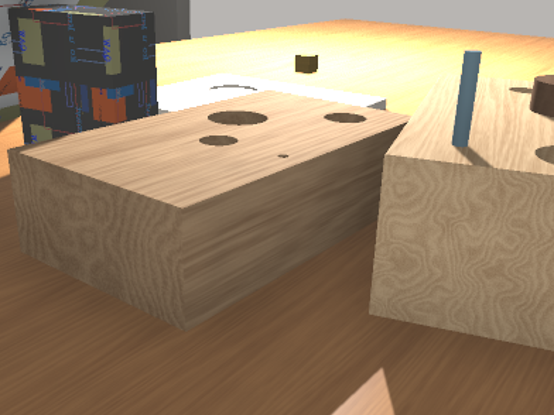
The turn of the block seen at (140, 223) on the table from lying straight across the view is 53°.
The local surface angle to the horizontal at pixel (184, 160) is 0°.
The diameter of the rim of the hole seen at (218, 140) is 20 mm.
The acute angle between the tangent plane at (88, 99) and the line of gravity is 0°.
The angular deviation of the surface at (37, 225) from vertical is 0°.
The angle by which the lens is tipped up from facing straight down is 69°.
